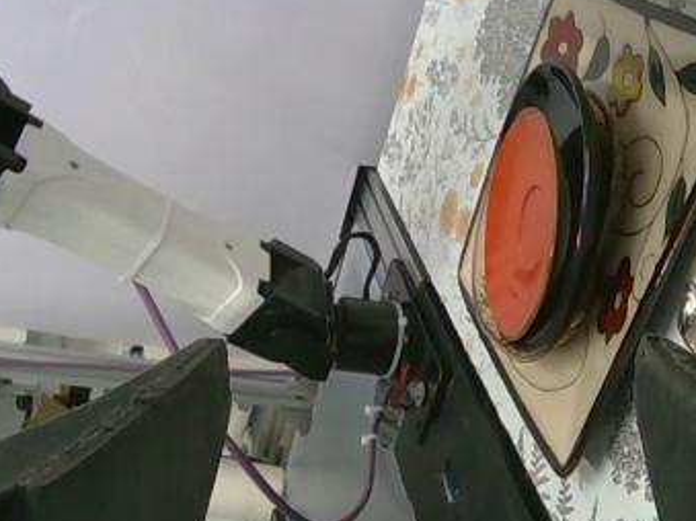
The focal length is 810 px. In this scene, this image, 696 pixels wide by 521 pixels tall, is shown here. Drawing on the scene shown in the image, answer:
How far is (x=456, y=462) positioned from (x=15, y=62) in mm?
615

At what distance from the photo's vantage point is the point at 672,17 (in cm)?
34.1

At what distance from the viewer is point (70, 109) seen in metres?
0.88

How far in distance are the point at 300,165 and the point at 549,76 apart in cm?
55.5

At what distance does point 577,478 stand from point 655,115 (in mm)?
180

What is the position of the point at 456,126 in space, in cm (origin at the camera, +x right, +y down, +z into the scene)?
(9.0, -11.1, 65.8)

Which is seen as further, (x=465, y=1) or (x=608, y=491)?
(x=465, y=1)

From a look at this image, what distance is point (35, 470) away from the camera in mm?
88

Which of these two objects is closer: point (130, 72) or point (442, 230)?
point (442, 230)

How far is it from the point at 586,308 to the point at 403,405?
312 millimetres

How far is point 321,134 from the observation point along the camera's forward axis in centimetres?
91.9

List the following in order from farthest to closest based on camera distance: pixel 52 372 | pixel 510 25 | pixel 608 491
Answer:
pixel 52 372 > pixel 510 25 > pixel 608 491

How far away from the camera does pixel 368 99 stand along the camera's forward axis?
2.968 feet

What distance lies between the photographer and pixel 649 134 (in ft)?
1.19

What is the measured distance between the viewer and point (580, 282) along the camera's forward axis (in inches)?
13.80

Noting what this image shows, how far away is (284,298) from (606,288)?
0.947 ft

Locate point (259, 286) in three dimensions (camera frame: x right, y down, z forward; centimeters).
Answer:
(-6.3, 1.9, 60.3)

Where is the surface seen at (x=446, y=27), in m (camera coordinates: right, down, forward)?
(0.092, -0.216, 0.738)

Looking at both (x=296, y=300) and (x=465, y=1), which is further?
(x=465, y=1)

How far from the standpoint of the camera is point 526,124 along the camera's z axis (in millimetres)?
416

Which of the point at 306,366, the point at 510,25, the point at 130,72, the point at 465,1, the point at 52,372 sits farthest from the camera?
the point at 52,372

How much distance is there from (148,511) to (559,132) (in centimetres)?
30.8

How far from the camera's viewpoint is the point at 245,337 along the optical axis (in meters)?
0.62
